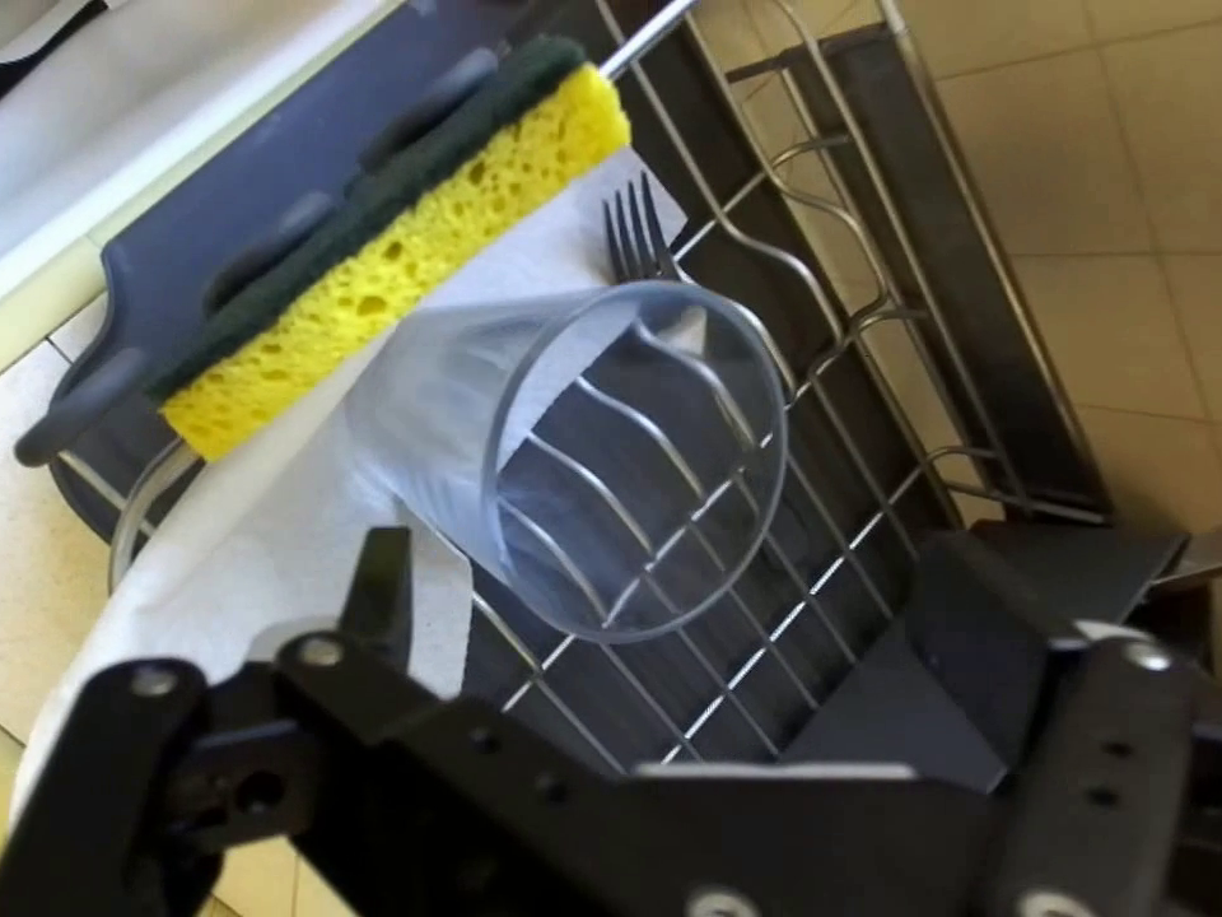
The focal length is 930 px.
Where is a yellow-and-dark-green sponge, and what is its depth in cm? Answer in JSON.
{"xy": [536, 125], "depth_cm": 18.1}
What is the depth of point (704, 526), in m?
0.42
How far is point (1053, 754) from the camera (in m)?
0.09
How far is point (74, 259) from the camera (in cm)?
34.4
